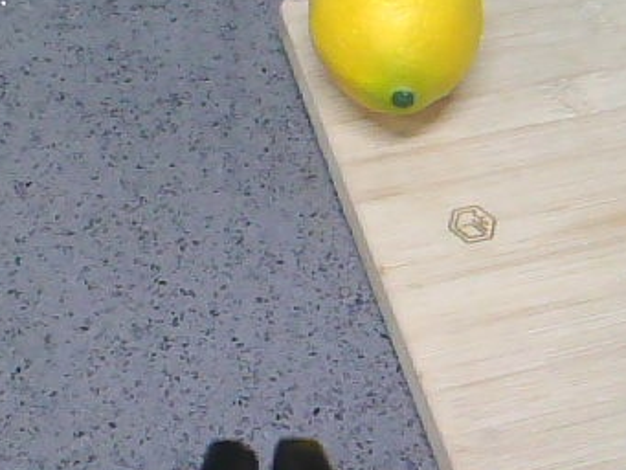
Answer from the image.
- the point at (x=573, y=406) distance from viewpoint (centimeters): 29.9
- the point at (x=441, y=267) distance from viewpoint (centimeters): 32.7
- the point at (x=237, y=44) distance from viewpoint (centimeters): 41.4
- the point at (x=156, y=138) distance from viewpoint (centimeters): 38.1
